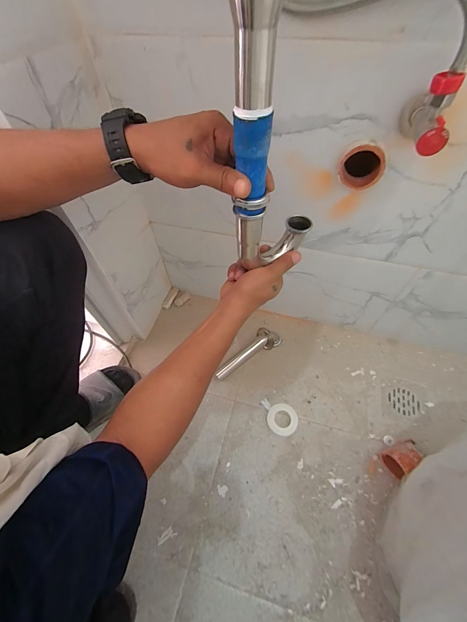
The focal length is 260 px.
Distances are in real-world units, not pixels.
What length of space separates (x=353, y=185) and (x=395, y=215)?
97 mm

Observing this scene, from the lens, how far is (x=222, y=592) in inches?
17.21

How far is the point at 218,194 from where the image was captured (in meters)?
0.50

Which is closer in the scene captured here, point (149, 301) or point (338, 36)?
point (338, 36)

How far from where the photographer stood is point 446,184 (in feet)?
1.22

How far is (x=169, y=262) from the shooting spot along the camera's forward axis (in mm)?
715

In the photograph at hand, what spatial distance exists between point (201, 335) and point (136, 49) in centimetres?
40.6

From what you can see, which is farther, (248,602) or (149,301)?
(149,301)

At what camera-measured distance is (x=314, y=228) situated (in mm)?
493

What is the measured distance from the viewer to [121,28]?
33.7cm

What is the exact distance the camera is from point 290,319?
2.439 ft

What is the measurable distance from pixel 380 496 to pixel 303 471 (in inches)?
5.94

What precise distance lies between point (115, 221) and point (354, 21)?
443 millimetres

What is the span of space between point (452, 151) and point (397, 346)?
1.587ft

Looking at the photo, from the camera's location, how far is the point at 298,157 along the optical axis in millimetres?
402

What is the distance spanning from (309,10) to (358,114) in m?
0.12

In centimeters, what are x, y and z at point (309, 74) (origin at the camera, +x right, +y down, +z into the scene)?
(9.4, -29.5, 32.0)

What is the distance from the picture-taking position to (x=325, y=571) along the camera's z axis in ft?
1.48

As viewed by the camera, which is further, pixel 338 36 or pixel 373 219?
pixel 373 219

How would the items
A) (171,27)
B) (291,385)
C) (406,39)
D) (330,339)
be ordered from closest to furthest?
1. (406,39)
2. (171,27)
3. (291,385)
4. (330,339)

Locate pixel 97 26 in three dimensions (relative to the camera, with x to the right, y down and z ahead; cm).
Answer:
(-18.0, -37.8, 34.1)

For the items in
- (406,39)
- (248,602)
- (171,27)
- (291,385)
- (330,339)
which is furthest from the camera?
(330,339)

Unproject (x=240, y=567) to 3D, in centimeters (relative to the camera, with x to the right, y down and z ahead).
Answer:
(1.3, 45.6, 45.9)
